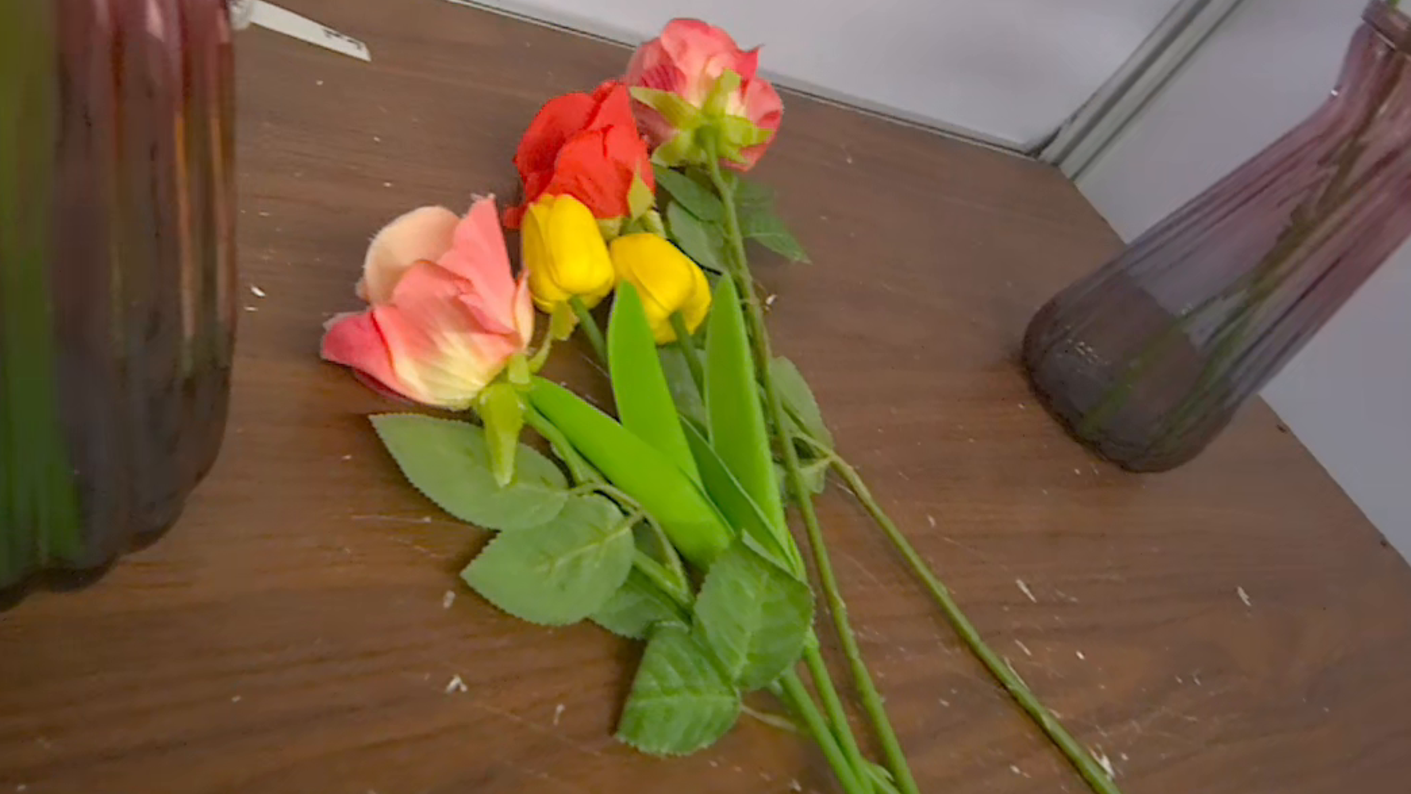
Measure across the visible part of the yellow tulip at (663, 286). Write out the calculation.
Physical span ≈ 4.1 cm
Endpoints: (624, 236), (697, 328)
Span in the image = √((697 − 624)² + (328 − 236)²) = 117 px
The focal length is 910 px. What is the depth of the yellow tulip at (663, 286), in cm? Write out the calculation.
Depth = focal length × physical span / span in the image = 910 × 4.1 / 117 = 31.9 cm
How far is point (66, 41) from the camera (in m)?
0.14
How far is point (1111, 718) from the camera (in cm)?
35.3
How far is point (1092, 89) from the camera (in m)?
0.79
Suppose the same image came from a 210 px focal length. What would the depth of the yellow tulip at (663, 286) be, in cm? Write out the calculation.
Depth = focal length × physical span / span in the image = 210 × 4.1 / 117 = 7.4 cm
